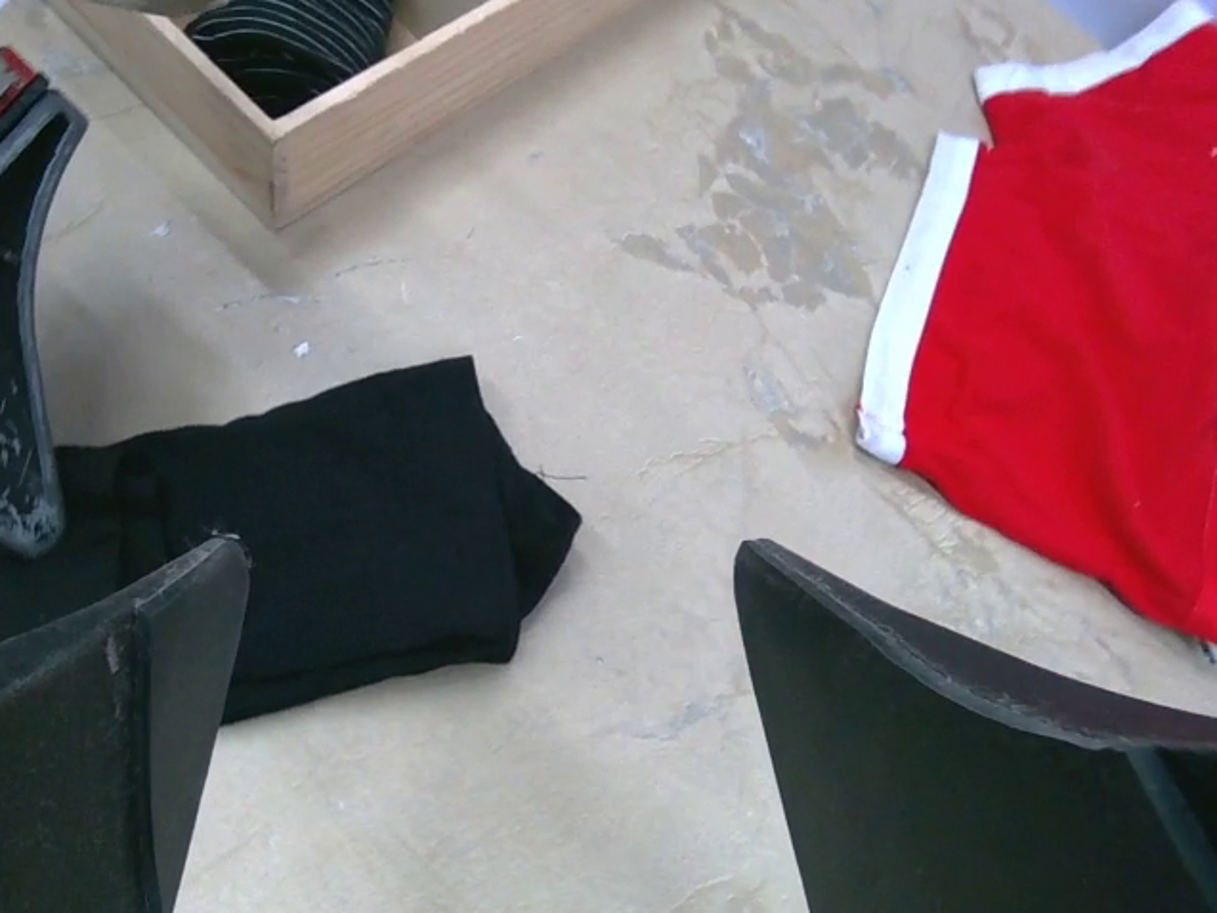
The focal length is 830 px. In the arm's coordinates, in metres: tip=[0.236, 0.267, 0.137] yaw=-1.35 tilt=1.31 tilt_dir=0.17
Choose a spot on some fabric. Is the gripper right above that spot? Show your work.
Fabric: at (402, 530)
Going straight down, the gripper lands at: (422, 677)
Error right in the image ≈ -0.009 m
Error up in the image ≈ 0.045 m
Image right, in the arm's axes = (cos(yaw), sin(yaw)) = (cos(-1.35), sin(-1.35)) = (0.219, -0.976)
Image up, in the arm's axes = (-sin(yaw), cos(yaw)) = (0.976, 0.219)
Move = error right × image right + error up × image up = -0.009 × (0.219, -0.976) + 0.045 × (0.976, 0.219) = (0.042, 0.019) m
New position = tip + move = (0.236, 0.267) + (0.042, 0.019) = (0.278, 0.286) m
Distance to move = √(0.042² + 0.019²) = 0.046 m
Lined up (within 0.02 m)? 0.046 ≥ 0.02, so no
